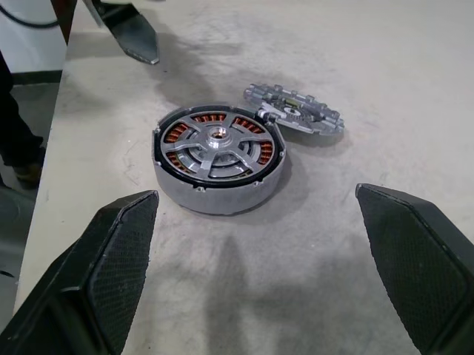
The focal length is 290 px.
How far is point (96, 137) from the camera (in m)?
0.251
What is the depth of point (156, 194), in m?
0.102
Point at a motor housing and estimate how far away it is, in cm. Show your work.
Pixel: (195, 194)
Edge pixels: (152, 159), (285, 159)
Apparent span = 285 − 152 = 133 px
Actual span ≈ 8.9 cm
Depth = focal length × actual span ÷ apparent span = 290 × 8.9 ÷ 133 = 19.4 cm
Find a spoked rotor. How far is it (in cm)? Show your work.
Pixel: (220, 146)
Edge pixels: (161, 149), (274, 142)
Apparent span = √((274 − 161)² + (149 − 142)²) = 113 px
Actual span ≈ 8.1 cm
Depth = focal length × actual span ÷ apparent span = 290 × 8.1 ÷ 113 = 20.8 cm
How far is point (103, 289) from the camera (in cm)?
6.2
